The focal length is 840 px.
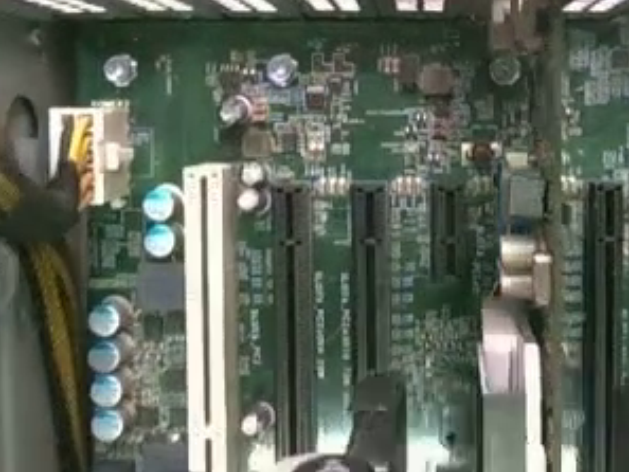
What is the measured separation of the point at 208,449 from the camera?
0.729 ft

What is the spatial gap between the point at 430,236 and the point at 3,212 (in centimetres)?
10.0

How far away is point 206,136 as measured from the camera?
0.734 feet

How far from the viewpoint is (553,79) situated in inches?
7.69

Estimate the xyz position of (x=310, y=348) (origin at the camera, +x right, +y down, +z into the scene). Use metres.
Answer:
(0.000, 0.029, 0.227)

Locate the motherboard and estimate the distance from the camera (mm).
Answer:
(418, 140), 217 mm

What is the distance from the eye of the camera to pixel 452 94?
0.21 metres

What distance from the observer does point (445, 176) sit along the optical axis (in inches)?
8.57

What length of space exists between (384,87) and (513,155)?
40mm

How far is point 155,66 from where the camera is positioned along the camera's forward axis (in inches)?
8.79

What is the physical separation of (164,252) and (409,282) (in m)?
0.06

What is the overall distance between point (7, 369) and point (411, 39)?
0.12 m

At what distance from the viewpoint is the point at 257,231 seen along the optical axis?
224mm

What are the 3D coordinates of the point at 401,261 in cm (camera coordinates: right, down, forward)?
(2.3, 0.7, 22.2)

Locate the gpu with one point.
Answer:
(509, 449)

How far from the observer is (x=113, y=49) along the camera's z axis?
8.83 inches
